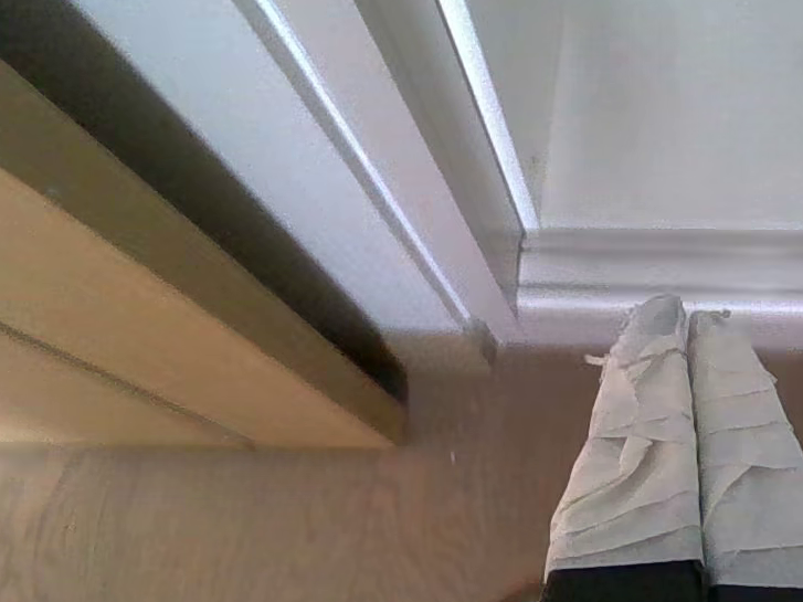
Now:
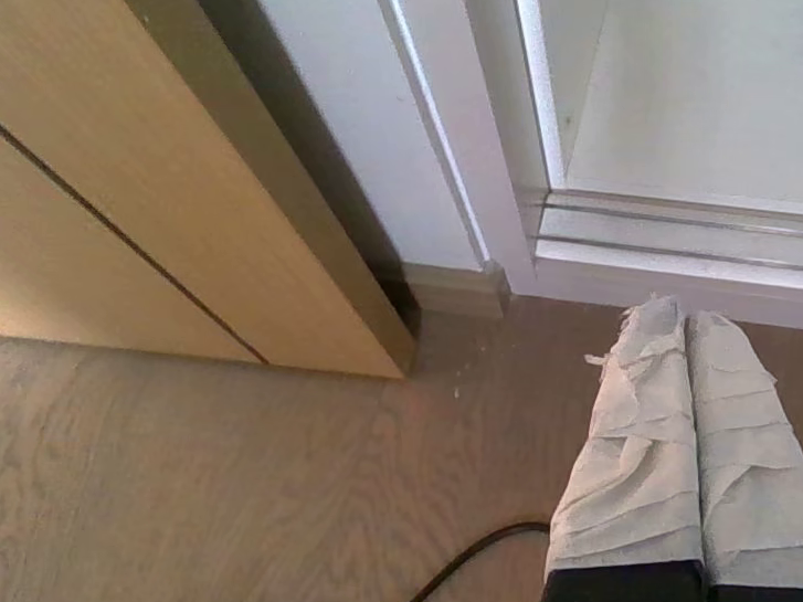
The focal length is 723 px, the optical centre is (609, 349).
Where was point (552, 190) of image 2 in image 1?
[527, 234]
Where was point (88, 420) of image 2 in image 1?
[84, 522]
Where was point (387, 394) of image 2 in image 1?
[381, 466]
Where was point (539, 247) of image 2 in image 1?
[520, 297]
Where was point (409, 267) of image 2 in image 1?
[386, 332]
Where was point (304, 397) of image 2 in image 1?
[298, 476]
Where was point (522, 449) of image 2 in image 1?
[525, 508]
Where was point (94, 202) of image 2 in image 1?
[45, 342]
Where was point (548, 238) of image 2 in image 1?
[528, 285]
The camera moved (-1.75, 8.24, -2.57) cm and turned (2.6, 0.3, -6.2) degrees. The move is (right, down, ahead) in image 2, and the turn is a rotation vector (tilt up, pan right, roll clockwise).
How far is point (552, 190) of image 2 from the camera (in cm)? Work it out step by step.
In image 1: (527, 234)
Lens distortion: small
With the camera's turn undone = (527, 234) rotated by (-2.6, -0.3, 6.2) degrees = (535, 259)
Parallax in y = 259 - 190 = 69 px
Pixels from centre = 259 - 349 = -90 px
Depth = (focal length * move down - pixels from centre * move ahead) / parallax = (723 * 8.24 - (-90) * (-2.57)) / 69 = (5957.52 - 231.3) / 69 = 5726.22 / 69 = 83.0 cm
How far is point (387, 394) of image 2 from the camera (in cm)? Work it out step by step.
In image 1: (381, 466)
Lens distortion: small
With the camera's turn undone = (381, 466) rotated by (-2.6, -0.3, 6.2) degrees = (362, 474)
Parallax in y = 474 - 394 = 80 px
Pixels from centre = 474 - 349 = 125 px
Depth = (focal length * move down - pixels from centre * move ahead) / parallax = (723 * 8.24 - 125 * (-2.57)) / 80 = (5957.52 - (-321.25)) / 80 = 6278.77 / 80 = 78.5 cm
